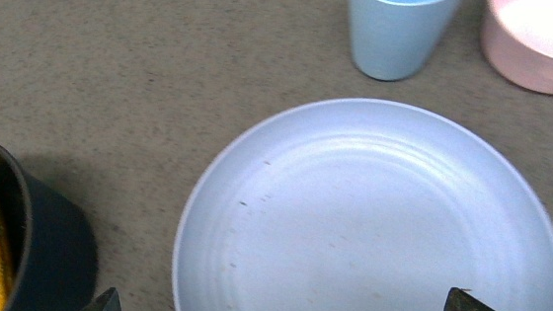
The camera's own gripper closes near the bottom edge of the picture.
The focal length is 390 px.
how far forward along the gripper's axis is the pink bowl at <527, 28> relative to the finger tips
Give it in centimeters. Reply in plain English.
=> The axial distance from the jaws to the pink bowl at <527, 28> is 25.4 centimeters.
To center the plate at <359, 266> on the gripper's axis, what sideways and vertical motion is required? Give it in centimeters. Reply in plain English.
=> The sideways and vertical offset from the gripper's axis to the plate at <359, 266> is 6.8 centimeters right and 8.8 centimeters down.
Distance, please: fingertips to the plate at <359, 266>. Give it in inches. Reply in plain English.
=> The plate at <359, 266> sits 6.6 inches from the gripper's fingertips.
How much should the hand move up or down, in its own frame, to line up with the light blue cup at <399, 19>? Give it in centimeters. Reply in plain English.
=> The gripper's vertical error to the light blue cup at <399, 19>, expressed in its own frame, is 5.1 centimeters up.
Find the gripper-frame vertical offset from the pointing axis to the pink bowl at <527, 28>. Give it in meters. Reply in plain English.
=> The up/down offset of the pink bowl at <527, 28> from the tool axis, in the gripper frame, is 0.041 meters up.
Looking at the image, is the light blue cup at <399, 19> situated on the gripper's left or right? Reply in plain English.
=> From the hand's current position, the light blue cup at <399, 19> is to the right.
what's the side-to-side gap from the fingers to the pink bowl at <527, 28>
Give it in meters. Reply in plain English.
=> For the fingers to line up with the pink bowl at <527, 28>, the hand should shift 0.211 meters right.
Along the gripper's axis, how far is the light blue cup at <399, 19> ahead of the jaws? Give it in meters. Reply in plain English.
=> The axial distance from the jaws to the light blue cup at <399, 19> is 0.194 meters.
